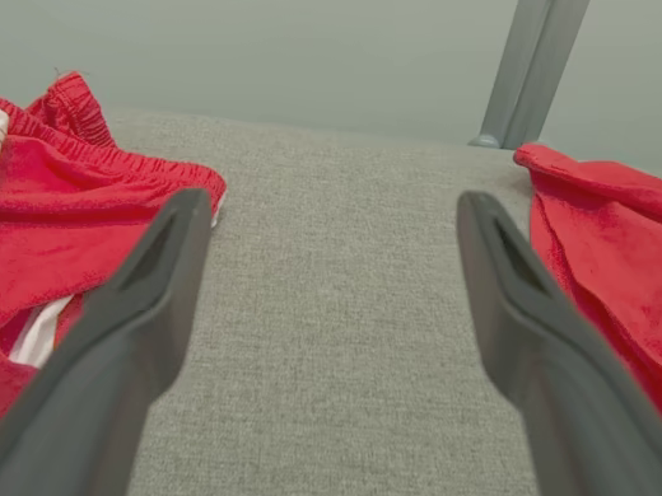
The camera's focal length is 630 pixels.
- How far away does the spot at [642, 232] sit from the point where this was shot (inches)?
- Around 13.0 inches.
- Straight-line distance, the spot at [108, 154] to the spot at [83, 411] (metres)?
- Around 0.248 metres.
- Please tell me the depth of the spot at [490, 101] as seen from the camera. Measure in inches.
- Around 28.1 inches.
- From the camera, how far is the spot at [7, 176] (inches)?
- Around 10.1 inches.
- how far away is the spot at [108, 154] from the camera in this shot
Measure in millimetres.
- Around 293 millimetres.
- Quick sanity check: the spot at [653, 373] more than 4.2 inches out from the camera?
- Yes.
